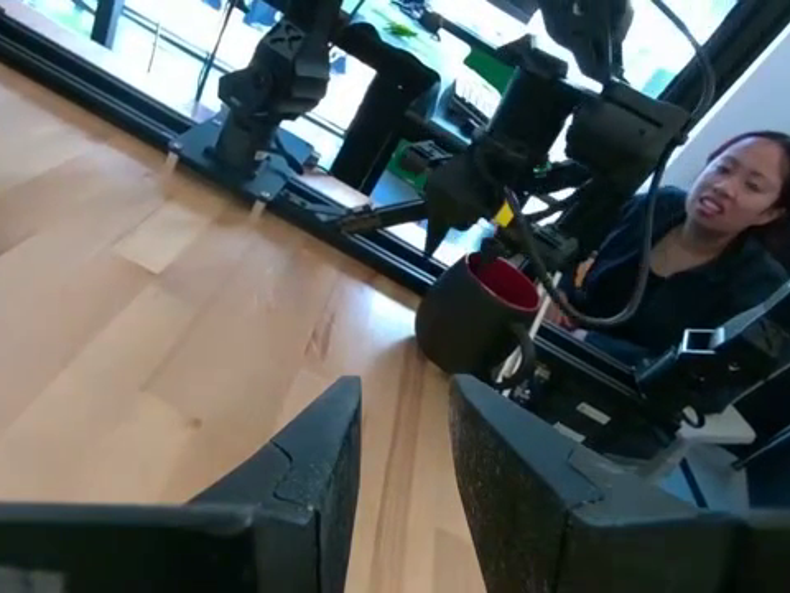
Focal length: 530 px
How far in the gripper's pointing direction does the black mug lie beyond the fingertips in cm?

37.4 centimetres

